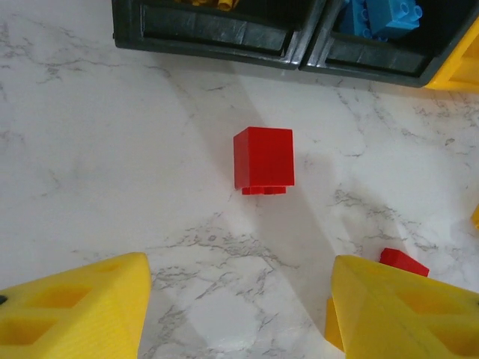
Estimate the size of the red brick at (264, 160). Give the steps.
Actual size ≈ 4.3 cm
Edge pixels: (264, 127), (264, 194)
Size in the image = 194 - 127 = 67 px
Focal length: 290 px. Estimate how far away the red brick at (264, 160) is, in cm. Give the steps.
Distance = focal length * actual size / size in the image = 290 * 4.3 / 67 = 18.6 cm
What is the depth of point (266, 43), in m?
0.19
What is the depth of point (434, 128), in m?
0.28
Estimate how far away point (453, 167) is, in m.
0.29
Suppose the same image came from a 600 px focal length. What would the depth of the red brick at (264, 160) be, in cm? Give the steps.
Distance = focal length * actual size / size in the image = 600 * 4.3 / 67 = 38.5 cm
